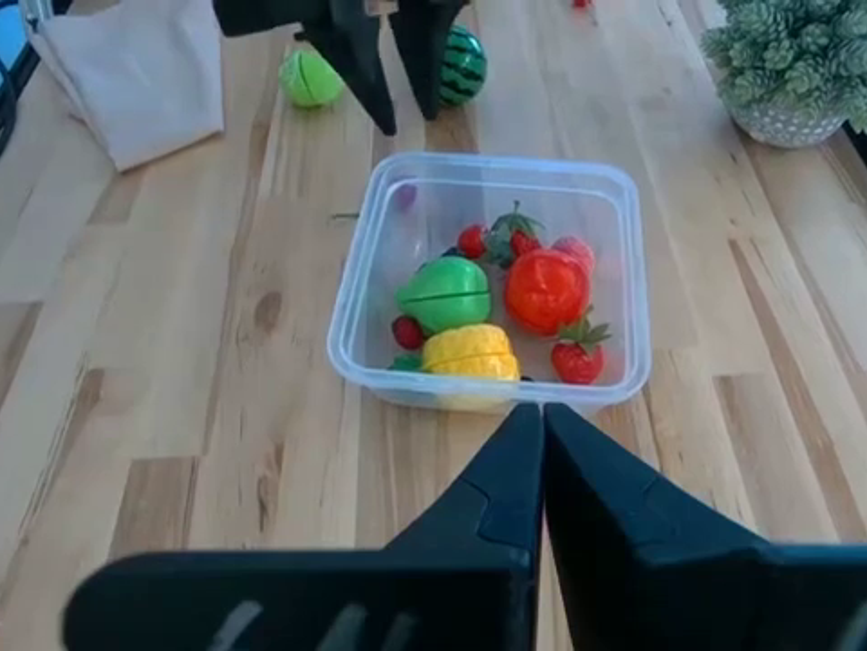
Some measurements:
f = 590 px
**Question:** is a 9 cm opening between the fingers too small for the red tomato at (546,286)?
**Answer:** No

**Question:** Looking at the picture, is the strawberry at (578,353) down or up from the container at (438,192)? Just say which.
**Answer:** Down

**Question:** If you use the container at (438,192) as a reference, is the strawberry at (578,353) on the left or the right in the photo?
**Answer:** Right

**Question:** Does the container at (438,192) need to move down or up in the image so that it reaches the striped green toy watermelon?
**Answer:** Up

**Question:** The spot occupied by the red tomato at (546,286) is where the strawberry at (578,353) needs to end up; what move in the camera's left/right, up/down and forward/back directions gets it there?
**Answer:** Left by 2.0 cm / up by 4.1 cm / forward by 0.2 cm

